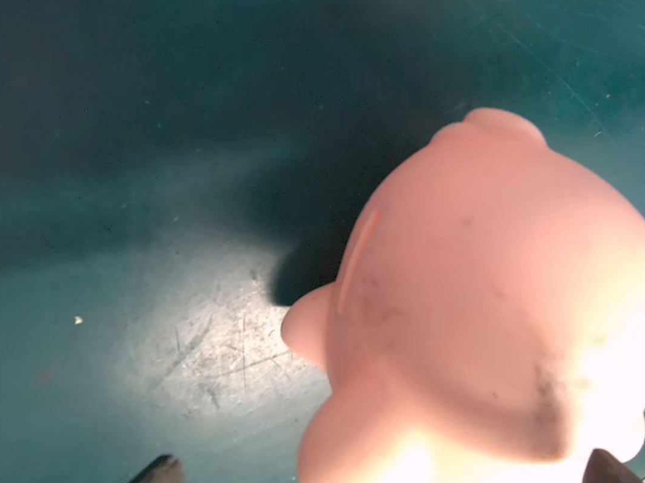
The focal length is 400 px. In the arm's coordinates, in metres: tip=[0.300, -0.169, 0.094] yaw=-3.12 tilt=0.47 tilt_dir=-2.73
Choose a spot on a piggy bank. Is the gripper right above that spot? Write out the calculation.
Piggy bank: pixel (504, 304)
Going straight down, the gripper lands at: (380, 442)
Gap right in the picture ≈ 0.028 m
Gap up in the picture ≈ 0.030 m
Picture right, in the arm's axes = (cos(yaw), sin(yaw)) = (cos(-3.12), sin(-3.12)) = (-1.000, -0.022)
Picture up, in the arm's axes = (-sin(yaw), cos(yaw)) = (0.022, -1.000)
Move = gap right * picture right + gap up * picture up = 0.028 * (-1.000, -0.022) + 0.030 * (0.022, -1.000) = (-0.027, -0.031) m
Goal = tip + move = (0.300, -0.169) + (-0.027, -0.031) = (0.273, -0.200) m
Length of the move = sqrt((-0.027)^2 + (-0.031)^2) = 0.041 m
Lined up (within 0.02 m)? 0.041 >= 0.02, so no
